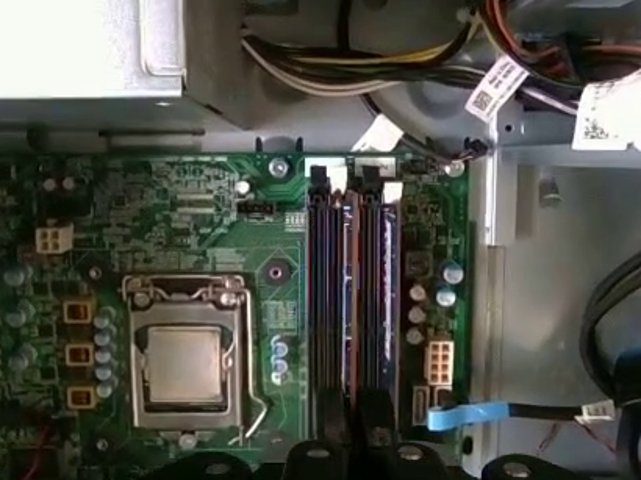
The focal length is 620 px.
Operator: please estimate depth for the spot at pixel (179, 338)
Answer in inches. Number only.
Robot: 10.0
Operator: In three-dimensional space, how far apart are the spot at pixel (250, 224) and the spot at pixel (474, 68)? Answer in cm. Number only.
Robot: 11.3
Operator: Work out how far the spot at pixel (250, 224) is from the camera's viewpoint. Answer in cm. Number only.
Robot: 25.5
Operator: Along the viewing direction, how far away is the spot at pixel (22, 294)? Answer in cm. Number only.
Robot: 25.5
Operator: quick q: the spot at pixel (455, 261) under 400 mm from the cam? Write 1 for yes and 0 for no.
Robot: 1
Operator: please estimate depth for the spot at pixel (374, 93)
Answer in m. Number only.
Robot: 0.259
